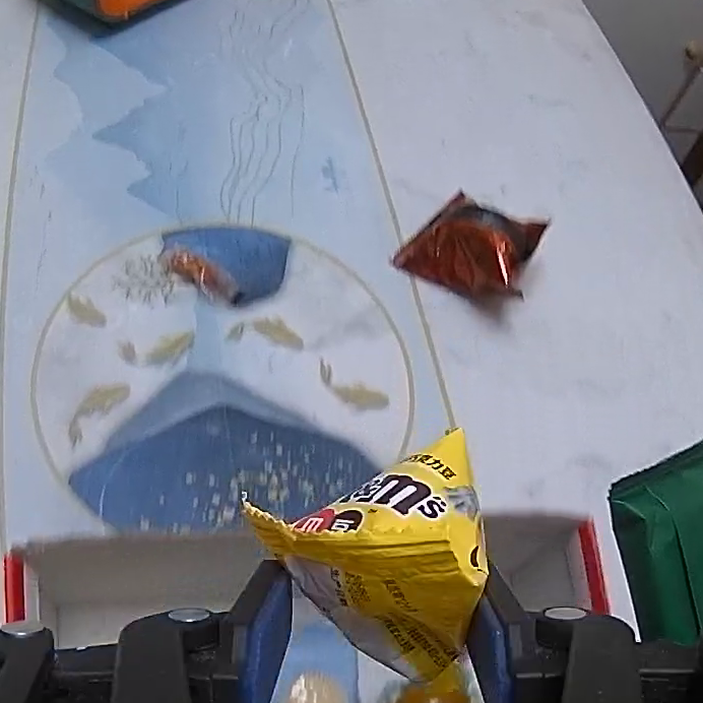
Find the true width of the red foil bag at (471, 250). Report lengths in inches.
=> Around 3.1 in across.
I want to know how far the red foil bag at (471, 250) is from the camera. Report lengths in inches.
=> 20.7 in from the camera.
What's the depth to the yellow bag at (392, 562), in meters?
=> The camera is 0.133 m from the yellow bag at (392, 562).
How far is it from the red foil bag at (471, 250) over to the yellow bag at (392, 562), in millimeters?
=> Somewhere around 420 mm.
